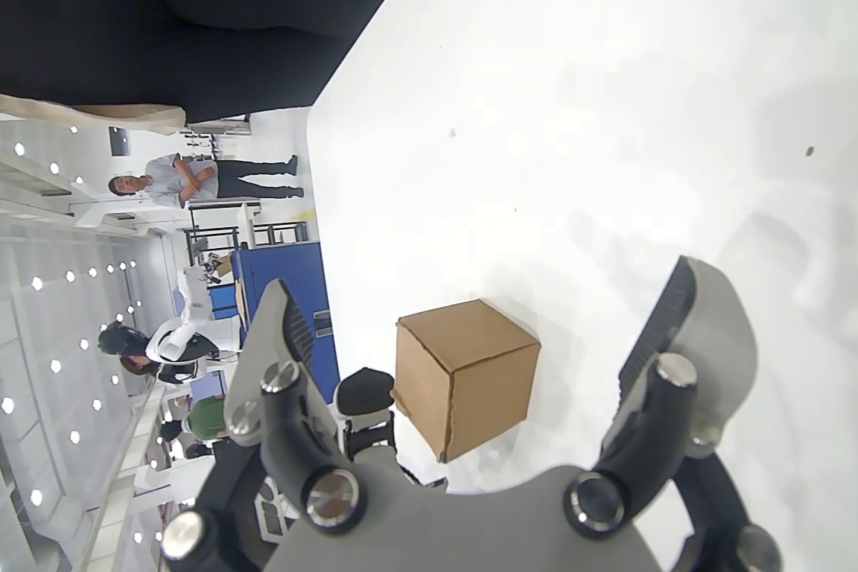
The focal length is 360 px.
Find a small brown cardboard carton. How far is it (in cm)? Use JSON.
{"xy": [465, 360], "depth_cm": 23.4}
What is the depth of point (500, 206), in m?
0.280
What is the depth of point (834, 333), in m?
0.137
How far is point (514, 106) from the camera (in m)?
0.257
